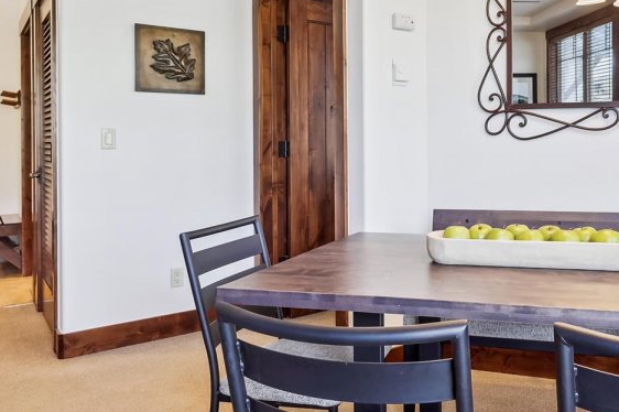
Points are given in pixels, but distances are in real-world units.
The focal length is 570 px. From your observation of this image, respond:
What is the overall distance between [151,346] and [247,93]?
1591 mm

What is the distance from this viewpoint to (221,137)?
3774 millimetres

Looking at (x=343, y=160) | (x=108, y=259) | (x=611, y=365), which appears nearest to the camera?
(x=611, y=365)

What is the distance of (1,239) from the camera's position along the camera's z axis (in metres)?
5.82

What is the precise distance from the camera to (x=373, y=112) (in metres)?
2.74

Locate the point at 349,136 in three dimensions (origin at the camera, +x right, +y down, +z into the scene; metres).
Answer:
(0.22, -0.35, 2.83)

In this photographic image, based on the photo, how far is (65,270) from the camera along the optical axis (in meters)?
3.39

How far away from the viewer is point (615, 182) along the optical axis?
240 cm

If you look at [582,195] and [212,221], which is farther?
[212,221]

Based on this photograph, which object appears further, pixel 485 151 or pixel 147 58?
pixel 147 58

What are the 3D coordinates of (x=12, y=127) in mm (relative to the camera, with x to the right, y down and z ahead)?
(-2695, -785, 6173)

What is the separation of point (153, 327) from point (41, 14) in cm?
210

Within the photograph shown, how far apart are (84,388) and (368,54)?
6.63 feet

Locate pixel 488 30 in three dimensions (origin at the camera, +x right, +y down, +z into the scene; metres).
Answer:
(0.88, -0.87, 2.66)

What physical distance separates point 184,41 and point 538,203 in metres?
2.28

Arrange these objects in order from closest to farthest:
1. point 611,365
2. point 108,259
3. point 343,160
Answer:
point 611,365, point 343,160, point 108,259

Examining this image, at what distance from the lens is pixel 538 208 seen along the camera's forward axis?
2.62m

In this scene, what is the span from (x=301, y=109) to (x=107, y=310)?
1639 millimetres

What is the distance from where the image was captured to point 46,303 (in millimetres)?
4040

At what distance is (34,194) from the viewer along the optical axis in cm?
472

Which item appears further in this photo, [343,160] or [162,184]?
[162,184]

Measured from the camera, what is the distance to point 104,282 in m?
3.48

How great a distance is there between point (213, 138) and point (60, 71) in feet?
2.83
